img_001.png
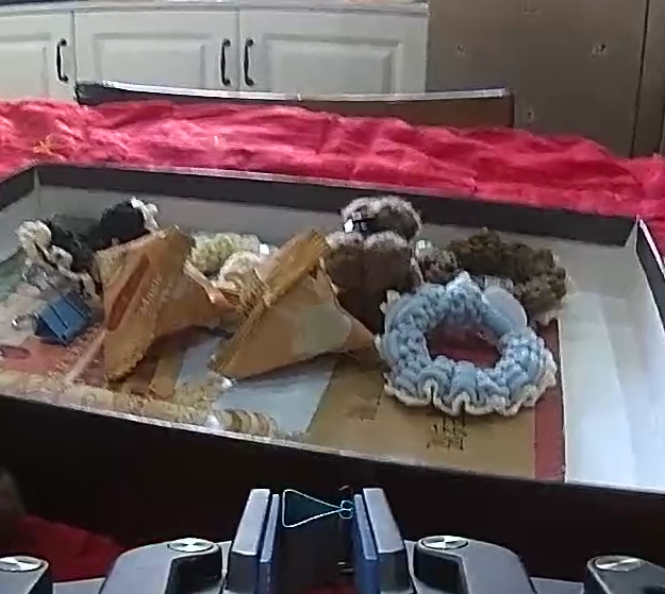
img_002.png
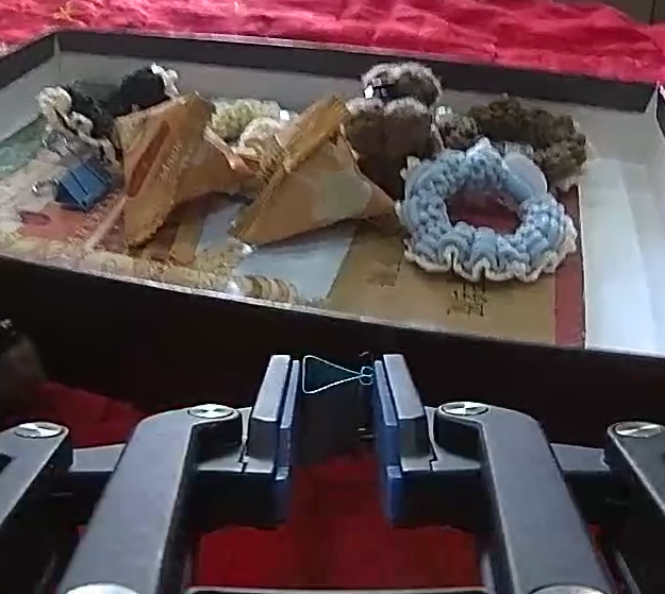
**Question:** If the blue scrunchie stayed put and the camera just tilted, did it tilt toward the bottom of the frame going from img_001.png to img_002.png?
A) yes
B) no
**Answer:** A)

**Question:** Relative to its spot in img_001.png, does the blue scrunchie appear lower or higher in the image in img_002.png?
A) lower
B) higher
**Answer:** B)

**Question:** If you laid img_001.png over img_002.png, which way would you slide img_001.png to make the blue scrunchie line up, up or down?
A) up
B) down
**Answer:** A)

